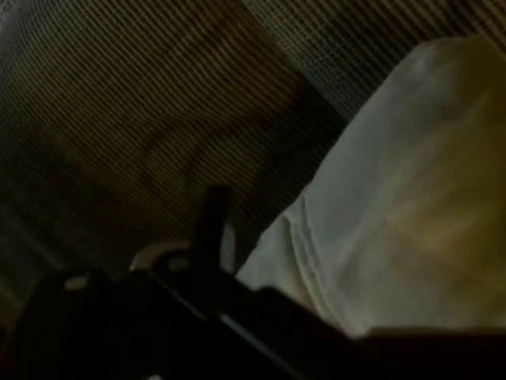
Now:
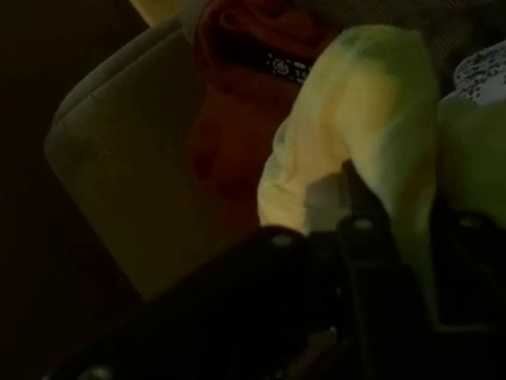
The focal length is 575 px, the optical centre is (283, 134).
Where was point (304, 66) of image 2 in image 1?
out of view
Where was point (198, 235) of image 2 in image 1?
out of view
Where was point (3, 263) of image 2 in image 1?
out of view
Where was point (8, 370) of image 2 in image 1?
out of view
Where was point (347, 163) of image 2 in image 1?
moved
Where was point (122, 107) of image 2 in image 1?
out of view
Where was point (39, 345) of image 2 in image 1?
out of view
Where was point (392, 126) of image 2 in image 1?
moved
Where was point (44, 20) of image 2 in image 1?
out of view
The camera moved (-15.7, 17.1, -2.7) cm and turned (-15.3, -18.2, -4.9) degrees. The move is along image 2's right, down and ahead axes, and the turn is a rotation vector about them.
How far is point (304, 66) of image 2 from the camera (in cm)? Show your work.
Match in image 1: out of view, so can't triangulate
Depth ≈ 79.6 cm
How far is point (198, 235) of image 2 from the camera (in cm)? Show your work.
Match in image 1: out of view, so can't triangulate
Depth ≈ 105.0 cm
